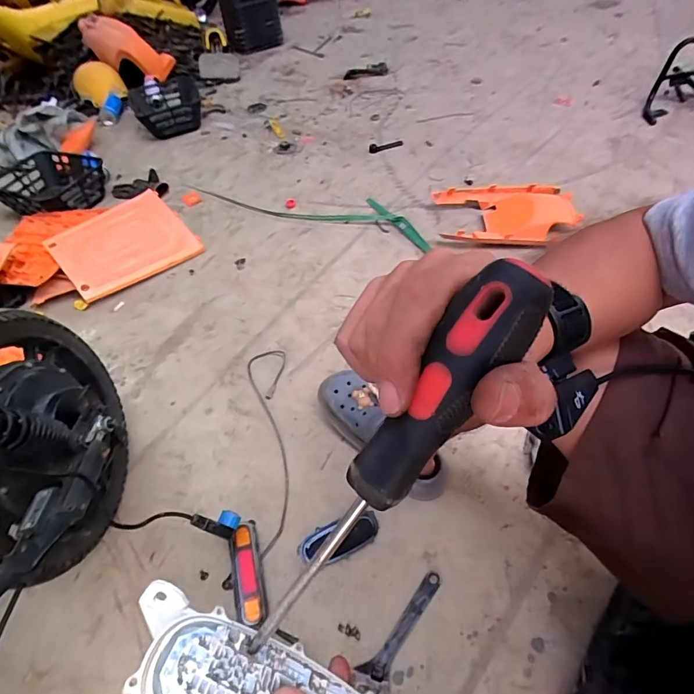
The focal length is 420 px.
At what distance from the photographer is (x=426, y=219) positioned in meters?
1.242

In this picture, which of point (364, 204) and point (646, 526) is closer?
point (646, 526)

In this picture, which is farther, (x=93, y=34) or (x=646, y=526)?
(x=93, y=34)

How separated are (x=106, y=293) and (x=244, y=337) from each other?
0.413 metres

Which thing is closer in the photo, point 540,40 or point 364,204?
point 364,204

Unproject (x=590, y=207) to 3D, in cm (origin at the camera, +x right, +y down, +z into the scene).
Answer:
(70.8, -40.7, 123.5)

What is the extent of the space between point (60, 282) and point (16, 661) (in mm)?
839

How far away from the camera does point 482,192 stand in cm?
126.5

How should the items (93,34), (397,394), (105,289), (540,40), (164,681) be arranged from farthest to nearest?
1. (540,40)
2. (93,34)
3. (105,289)
4. (164,681)
5. (397,394)

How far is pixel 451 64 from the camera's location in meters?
2.349

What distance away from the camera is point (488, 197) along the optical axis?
1.260 meters

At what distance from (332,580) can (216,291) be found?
2.455ft

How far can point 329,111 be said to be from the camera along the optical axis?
6.049 feet

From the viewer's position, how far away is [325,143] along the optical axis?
63.79 inches

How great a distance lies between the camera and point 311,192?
4.520ft

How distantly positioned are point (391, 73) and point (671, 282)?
2319mm

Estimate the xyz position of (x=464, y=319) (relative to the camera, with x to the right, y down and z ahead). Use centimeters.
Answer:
(4.1, -0.9, 14.8)

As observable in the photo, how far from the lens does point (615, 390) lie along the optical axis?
13.02 inches

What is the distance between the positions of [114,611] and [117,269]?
81.4cm

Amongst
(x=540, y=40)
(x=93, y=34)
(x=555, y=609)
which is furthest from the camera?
(x=540, y=40)

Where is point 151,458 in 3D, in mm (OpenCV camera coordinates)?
(-371, 212, 804)

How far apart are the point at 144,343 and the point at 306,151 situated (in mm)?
962

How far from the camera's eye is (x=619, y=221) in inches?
12.93
